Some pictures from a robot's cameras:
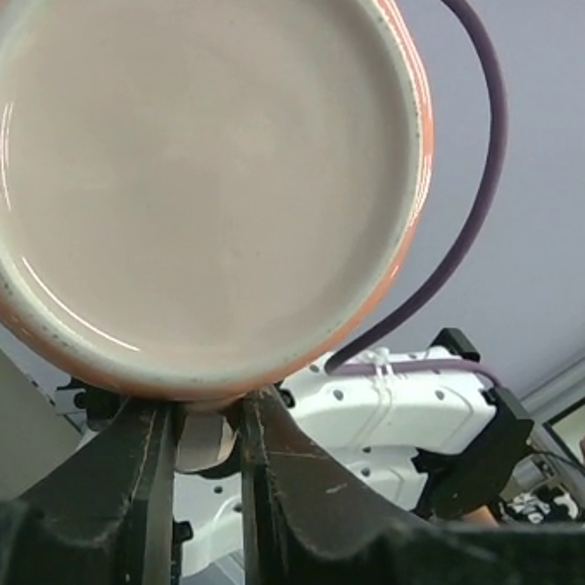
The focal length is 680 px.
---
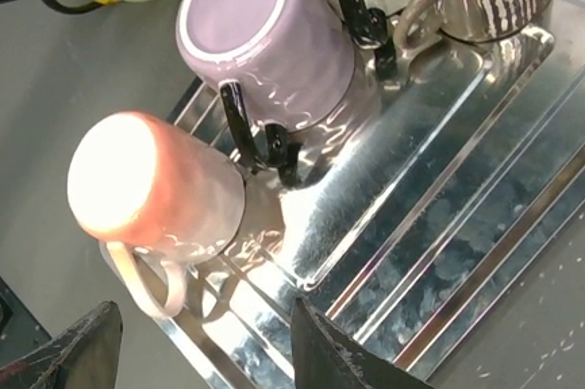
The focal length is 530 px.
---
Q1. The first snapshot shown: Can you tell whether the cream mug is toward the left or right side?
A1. left

